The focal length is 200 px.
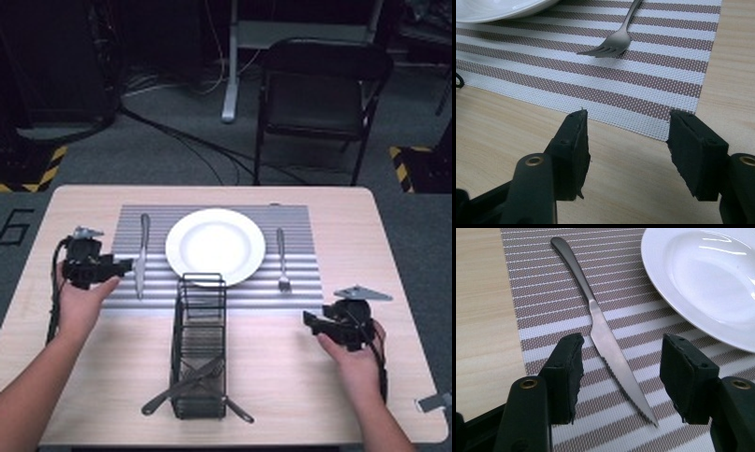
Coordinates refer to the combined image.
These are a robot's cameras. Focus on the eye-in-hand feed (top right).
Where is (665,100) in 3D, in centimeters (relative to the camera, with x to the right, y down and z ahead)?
(4.2, -0.8, 14.2)

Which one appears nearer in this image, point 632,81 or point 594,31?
point 632,81

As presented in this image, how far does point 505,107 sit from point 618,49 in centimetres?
10.6

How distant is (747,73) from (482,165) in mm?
200

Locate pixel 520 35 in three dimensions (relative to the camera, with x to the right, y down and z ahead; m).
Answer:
(-0.093, -0.084, 0.222)

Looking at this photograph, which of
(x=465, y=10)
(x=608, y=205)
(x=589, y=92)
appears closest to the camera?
(x=608, y=205)

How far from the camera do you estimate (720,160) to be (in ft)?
0.221

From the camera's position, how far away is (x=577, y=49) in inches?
7.44

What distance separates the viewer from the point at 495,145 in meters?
0.155

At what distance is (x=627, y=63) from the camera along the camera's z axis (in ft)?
0.548

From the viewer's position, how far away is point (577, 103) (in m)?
0.157

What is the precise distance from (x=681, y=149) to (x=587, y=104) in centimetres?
8.7

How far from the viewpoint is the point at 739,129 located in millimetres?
121

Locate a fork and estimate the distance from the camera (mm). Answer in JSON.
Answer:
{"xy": [614, 42], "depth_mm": 178}

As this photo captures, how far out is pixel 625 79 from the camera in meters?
0.159

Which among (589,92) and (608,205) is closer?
(608,205)

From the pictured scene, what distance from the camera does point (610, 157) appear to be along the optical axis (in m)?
0.131

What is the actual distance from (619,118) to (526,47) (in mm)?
131
